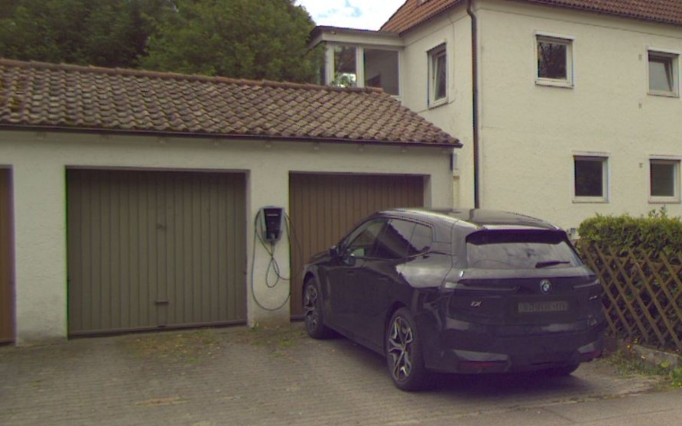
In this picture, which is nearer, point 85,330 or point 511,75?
point 85,330

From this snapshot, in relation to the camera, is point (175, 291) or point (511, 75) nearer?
point (175, 291)

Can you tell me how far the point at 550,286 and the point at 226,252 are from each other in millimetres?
5660

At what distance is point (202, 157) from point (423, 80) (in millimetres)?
10808

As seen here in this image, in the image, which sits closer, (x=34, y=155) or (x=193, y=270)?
(x=34, y=155)

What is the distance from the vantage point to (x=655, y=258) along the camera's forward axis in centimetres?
777

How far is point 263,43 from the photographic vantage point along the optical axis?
1698 centimetres

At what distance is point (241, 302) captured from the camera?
11181 mm

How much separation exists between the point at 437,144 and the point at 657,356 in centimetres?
532

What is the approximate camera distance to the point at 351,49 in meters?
21.4

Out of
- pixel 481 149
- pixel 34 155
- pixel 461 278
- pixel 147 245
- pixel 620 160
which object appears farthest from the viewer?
pixel 620 160

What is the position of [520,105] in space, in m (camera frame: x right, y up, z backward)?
(4.38, 2.56, -18.06)

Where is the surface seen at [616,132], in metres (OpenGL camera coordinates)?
(7.27, 2.06, -19.06)

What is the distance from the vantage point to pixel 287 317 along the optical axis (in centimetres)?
1116

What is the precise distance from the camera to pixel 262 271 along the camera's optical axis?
1104 cm

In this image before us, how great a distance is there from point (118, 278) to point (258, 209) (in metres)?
1.99

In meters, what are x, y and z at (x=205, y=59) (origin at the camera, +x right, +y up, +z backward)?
(-2.86, 3.22, -17.36)

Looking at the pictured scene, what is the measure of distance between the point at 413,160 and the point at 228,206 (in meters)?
2.86

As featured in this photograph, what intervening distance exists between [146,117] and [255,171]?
155 cm

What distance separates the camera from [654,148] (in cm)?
1939

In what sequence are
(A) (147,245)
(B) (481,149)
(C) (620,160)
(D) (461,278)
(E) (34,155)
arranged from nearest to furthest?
(D) (461,278), (E) (34,155), (A) (147,245), (B) (481,149), (C) (620,160)

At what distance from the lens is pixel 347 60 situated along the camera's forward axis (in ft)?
82.1

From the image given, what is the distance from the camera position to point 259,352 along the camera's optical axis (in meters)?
8.85
